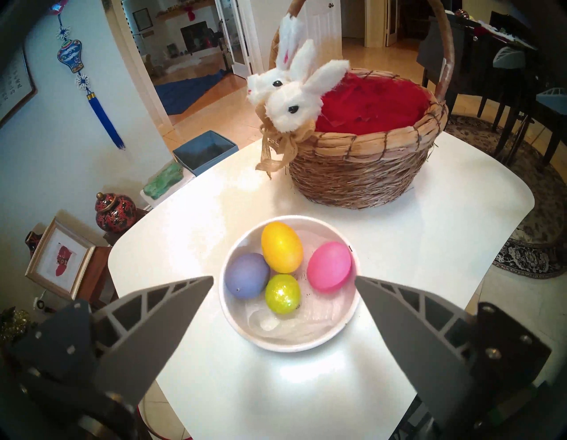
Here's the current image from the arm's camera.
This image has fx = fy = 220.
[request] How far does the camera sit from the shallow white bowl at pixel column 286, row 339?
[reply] 7.0 inches
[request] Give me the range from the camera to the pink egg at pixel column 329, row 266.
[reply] 7.9 inches
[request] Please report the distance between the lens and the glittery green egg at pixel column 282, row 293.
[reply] 7.6 inches
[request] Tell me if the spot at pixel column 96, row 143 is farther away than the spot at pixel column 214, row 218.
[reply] Yes
